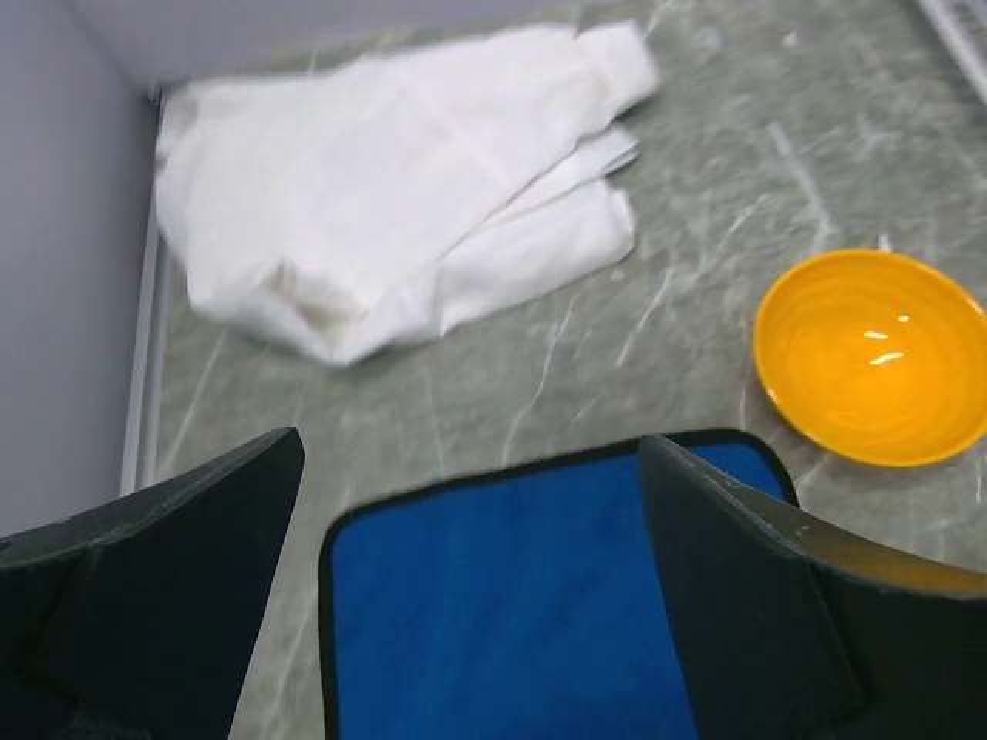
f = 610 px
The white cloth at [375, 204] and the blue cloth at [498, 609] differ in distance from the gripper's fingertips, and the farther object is the white cloth.
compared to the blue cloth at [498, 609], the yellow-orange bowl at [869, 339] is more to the right in this shot.
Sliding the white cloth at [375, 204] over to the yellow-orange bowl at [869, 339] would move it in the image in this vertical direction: down.
